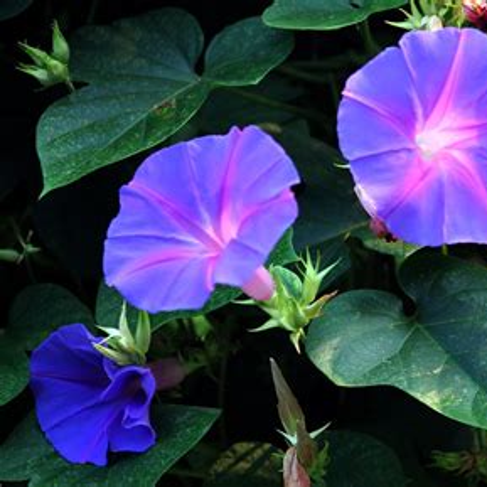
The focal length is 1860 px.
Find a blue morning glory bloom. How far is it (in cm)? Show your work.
Position in the image: (90, 398)
Opposite edges: (42, 342), (137, 452)
Span in pixels = √((137 − 42)² + (452 − 342)²) = 145 px
Actual span ≈ 4.9 cm
Depth = focal length × actual span / span in pixels = 1860 × 4.9 / 145 = 62.9 cm
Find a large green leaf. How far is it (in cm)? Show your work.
Position in the image: (145, 86)
Opposite edges: (37, 147), (287, 32)
Span in pixels = √((287 − 37)² + (147 − 32)²) = 275 px
Actual span ≈ 10.0 cm
Depth = focal length × actual span / span in pixels = 1860 × 10.0 / 275 = 67.6 cm
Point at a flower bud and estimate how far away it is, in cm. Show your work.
Position in the image: (48, 61)
Opposite edges: (41, 83), (58, 26)
Span in pixels = √((58 − 41)² + (83 − 26)²) = 59 px
Actual span ≈ 2.1 cm
Depth = focal length × actual span / span in pixels = 1860 × 2.1 / 59 = 66.2 cm
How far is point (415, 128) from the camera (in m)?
0.582
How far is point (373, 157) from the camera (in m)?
0.569
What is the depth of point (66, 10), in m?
0.735
